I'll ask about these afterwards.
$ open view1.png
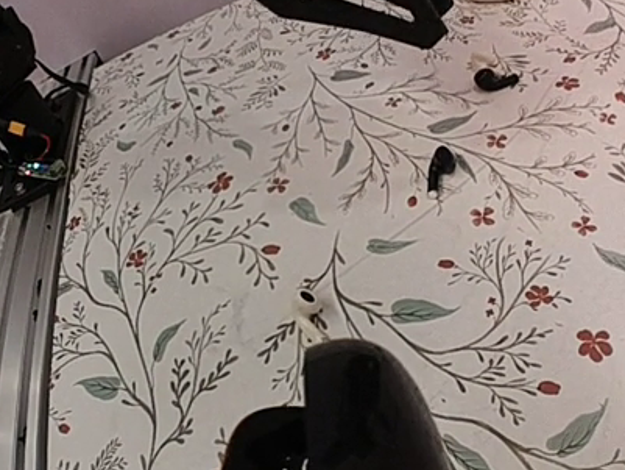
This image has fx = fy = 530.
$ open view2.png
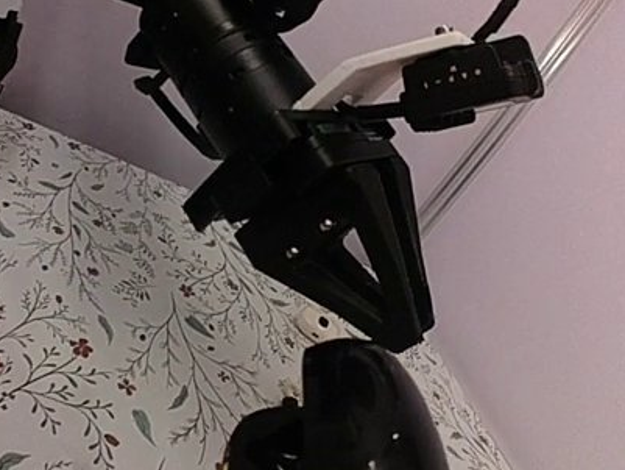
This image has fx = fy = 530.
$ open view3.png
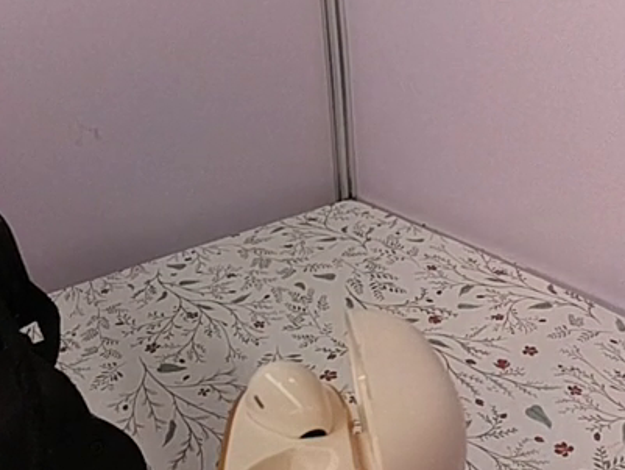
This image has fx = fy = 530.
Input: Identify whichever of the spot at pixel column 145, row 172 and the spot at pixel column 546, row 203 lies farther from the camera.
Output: the spot at pixel column 145, row 172
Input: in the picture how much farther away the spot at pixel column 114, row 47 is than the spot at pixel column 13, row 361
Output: approx. 22.2 inches
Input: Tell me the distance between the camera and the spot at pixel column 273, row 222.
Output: approx. 38.6 inches
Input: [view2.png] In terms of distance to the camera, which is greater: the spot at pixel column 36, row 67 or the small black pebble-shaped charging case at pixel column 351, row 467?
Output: the spot at pixel column 36, row 67
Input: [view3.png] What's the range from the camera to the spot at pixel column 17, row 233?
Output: approx. 28.4 inches
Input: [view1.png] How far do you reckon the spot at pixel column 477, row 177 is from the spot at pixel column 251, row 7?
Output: approx. 15.9 inches
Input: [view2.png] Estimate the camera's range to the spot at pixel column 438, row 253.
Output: approx. 36.6 inches
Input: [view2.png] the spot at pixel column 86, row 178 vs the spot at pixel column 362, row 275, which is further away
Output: the spot at pixel column 86, row 178
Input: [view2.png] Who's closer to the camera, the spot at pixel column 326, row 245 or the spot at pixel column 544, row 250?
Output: the spot at pixel column 326, row 245
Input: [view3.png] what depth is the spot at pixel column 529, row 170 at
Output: approx. 26.1 inches
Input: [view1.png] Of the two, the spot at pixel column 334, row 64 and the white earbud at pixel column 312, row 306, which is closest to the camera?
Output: the white earbud at pixel column 312, row 306
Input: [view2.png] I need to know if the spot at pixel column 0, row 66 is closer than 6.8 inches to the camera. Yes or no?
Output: no
